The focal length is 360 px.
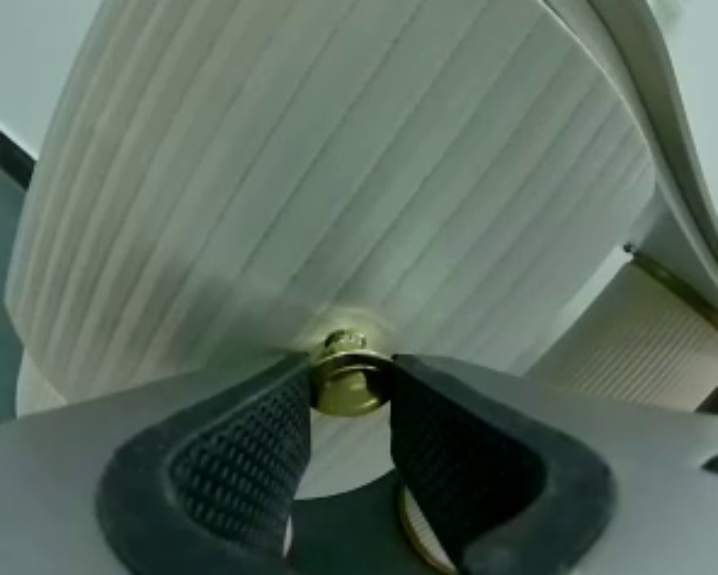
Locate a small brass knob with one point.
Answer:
(345,377)

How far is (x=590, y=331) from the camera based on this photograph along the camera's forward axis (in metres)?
0.616

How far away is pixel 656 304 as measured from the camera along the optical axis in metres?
0.523

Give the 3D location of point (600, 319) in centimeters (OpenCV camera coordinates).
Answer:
(42.8, 7.6, 61.1)

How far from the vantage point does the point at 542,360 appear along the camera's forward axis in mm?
689

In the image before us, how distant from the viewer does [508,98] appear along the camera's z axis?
89 mm

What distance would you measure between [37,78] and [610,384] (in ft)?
4.308

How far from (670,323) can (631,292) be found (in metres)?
0.091

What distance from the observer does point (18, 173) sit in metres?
0.709

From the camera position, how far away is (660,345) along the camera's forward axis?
0.512m

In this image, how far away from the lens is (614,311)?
589 mm

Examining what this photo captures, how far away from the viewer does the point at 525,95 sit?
8.9cm

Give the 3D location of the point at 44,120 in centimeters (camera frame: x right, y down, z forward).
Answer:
(-75.7, -34.7, 63.9)
